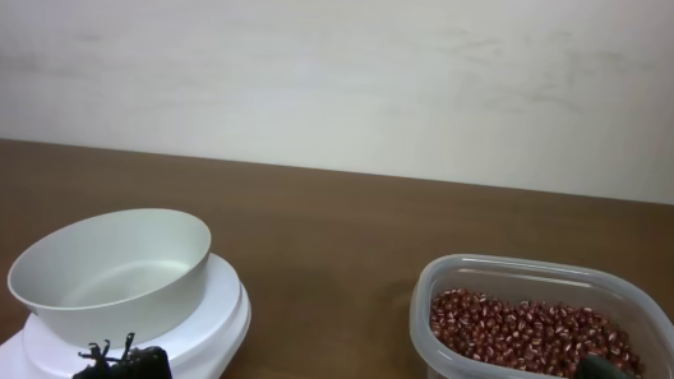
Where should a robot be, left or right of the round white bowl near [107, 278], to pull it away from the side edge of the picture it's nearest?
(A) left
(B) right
(B) right
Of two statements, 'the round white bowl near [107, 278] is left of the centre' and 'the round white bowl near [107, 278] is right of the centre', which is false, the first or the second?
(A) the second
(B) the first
(A) the second
